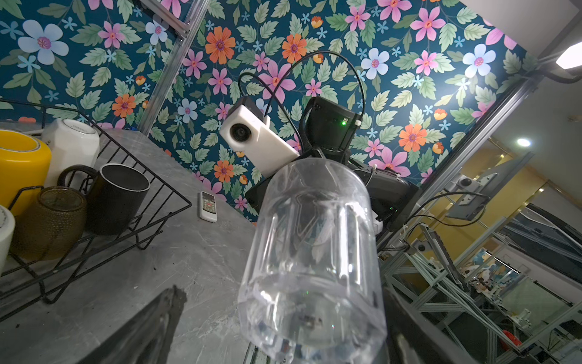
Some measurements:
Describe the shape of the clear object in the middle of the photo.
Roughly cylindrical
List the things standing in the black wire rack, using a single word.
Cups
From where the camera is, is the spot at pixel (346, 243) the more distant one compared to the black mug @ (116, 198)?
No
If you measured straight from the black mug @ (116, 198) to the spot at pixel (463, 105) with a ruler, what would you get?
Approx. 96.1 cm
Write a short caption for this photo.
A gripper holds a clear plastic cup above a grey tabletop, with a rack of mugs and a floral wall behind.
What is the distance between the camera and the spot at pixel (458, 20)?
Approx. 61.8 cm
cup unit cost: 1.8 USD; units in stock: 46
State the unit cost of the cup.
The cup's unit cost is 1.8 USD.
